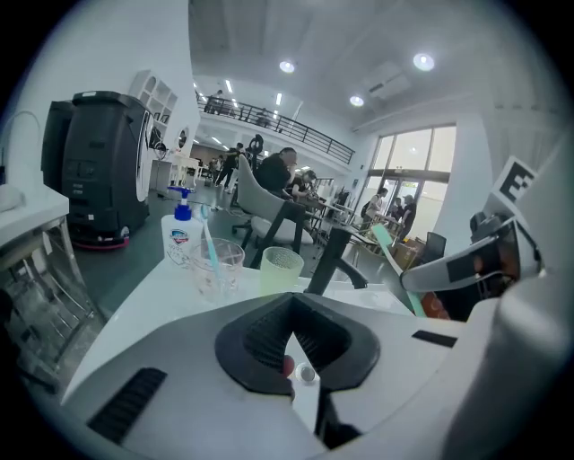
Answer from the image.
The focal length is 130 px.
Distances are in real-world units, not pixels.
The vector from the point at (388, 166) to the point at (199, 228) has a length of five hundred ninety-nine centimetres.
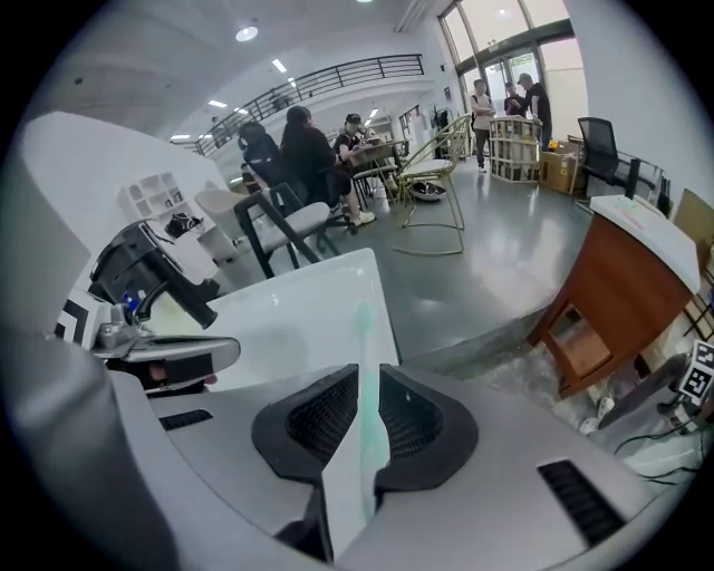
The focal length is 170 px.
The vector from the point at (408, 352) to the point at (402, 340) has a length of six centimetres.
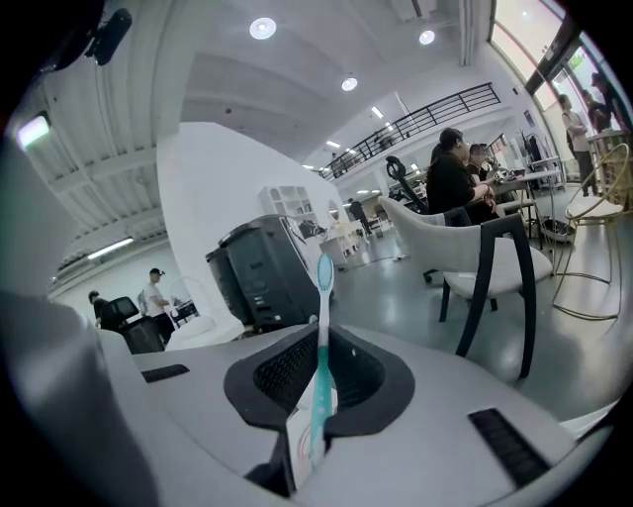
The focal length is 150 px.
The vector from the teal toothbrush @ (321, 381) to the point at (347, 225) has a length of three hundred seventy-two centimetres.
